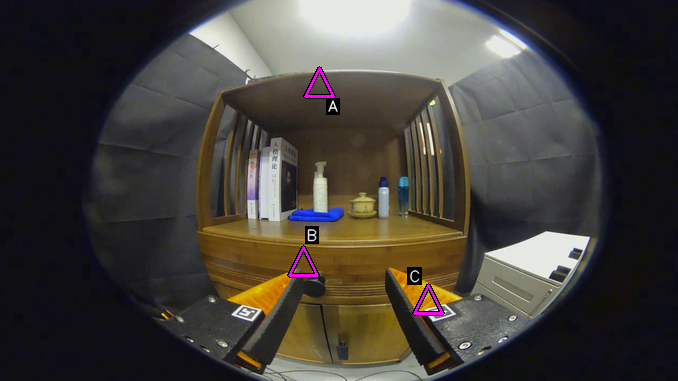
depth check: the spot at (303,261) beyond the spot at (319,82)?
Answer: nope
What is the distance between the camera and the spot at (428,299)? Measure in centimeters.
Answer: 7.6 centimetres
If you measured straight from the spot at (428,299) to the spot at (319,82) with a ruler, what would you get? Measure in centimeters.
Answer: 44.2 centimetres
